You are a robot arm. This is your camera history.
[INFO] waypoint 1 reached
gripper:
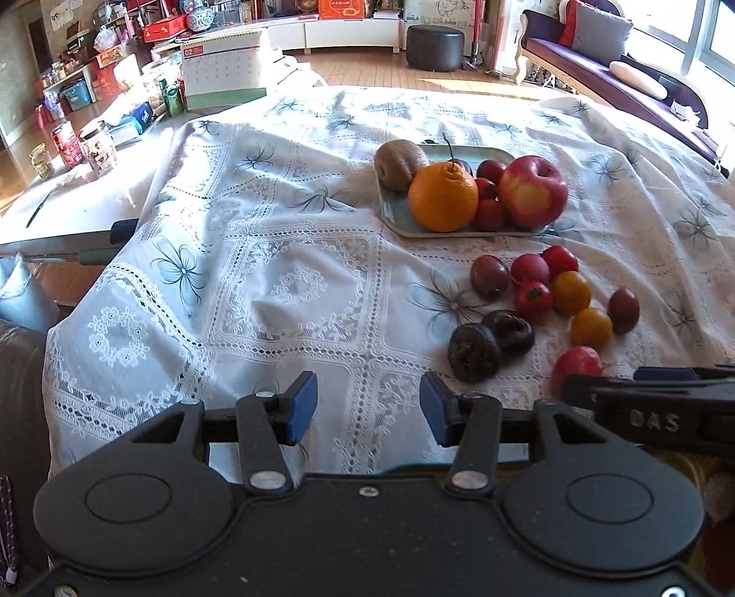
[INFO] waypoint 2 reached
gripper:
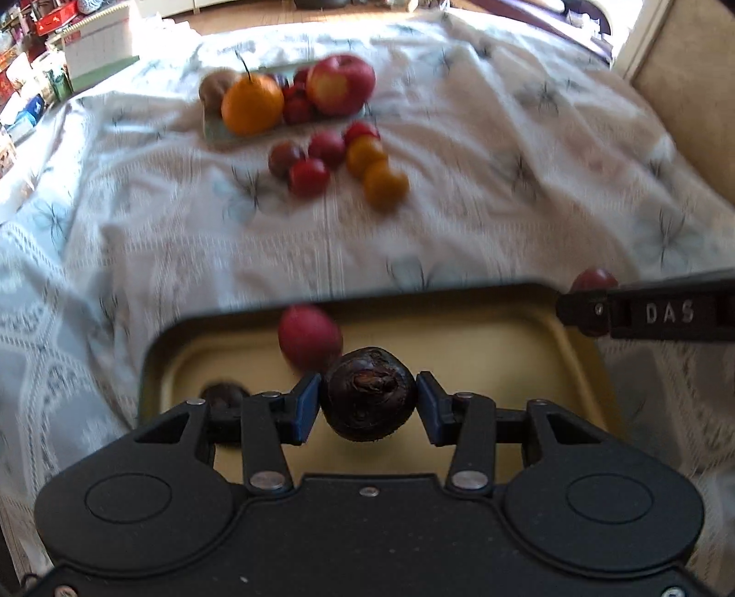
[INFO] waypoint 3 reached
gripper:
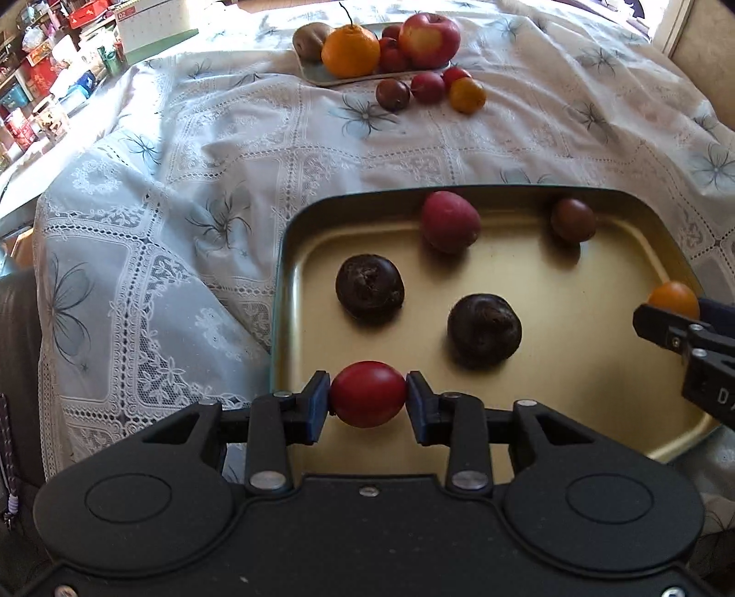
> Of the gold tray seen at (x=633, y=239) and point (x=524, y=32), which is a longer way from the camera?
point (x=524, y=32)
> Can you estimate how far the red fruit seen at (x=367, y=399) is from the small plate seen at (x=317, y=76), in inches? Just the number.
14.9
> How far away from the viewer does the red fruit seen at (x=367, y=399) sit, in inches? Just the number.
5.3
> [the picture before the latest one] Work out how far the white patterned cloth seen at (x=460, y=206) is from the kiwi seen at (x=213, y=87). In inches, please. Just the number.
12.1
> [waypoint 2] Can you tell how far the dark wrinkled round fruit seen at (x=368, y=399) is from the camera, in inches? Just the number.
5.1
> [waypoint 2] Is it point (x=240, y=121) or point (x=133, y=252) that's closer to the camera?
point (x=133, y=252)
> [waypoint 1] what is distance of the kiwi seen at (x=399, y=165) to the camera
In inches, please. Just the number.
13.2
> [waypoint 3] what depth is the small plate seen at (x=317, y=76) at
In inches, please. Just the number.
13.6
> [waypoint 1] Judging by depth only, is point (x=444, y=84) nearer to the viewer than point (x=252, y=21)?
yes
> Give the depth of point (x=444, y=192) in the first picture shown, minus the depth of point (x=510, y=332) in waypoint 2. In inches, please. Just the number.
2.1
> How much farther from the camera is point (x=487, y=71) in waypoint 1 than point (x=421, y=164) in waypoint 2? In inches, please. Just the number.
66.1
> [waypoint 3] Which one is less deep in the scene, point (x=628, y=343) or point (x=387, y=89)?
point (x=628, y=343)
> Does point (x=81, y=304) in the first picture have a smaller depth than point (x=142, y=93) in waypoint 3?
yes
